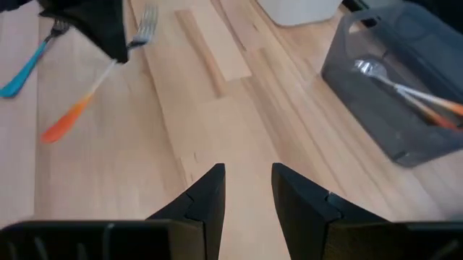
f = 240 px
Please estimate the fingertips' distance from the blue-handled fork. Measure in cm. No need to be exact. 34
